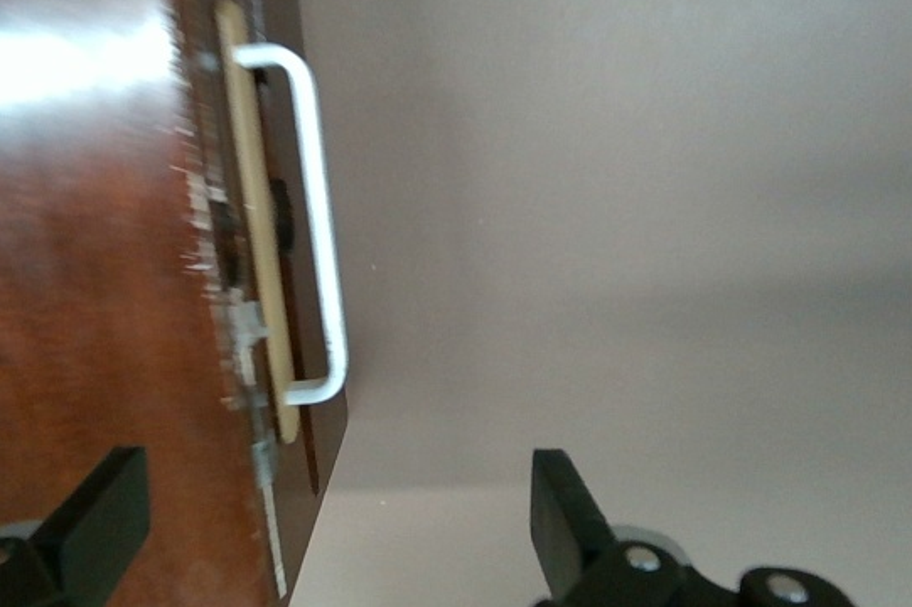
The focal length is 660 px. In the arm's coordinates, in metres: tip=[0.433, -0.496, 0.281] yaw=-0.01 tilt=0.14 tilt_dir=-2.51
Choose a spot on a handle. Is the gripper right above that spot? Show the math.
Handle: at (262, 54)
Where the gripper would land: (415, 253)
Gap right in the picture ≈ -0.055 m
Gap up in the picture ≈ 0.119 m
Picture right, in the arm's axes = (cos(yaw), sin(yaw)) = (cos(-0.01), sin(-0.01)) = (1.000, -0.010)
Picture up, in the arm's axes = (-sin(yaw), cos(yaw)) = (0.010, 1.000)
Move = gap right × picture right + gap up × picture up = -0.055 × (1.000, -0.010) + 0.119 × (0.010, 1.000) = (-0.054, 0.120) m
Goal = tip + move = (0.433, -0.496) + (-0.054, 0.120) = (0.379, -0.376) m
Distance to move = √((-0.054)² + 0.120²) = 0.132 m
Lined up (within 0.02 m)? 0.132 ≥ 0.02, so no
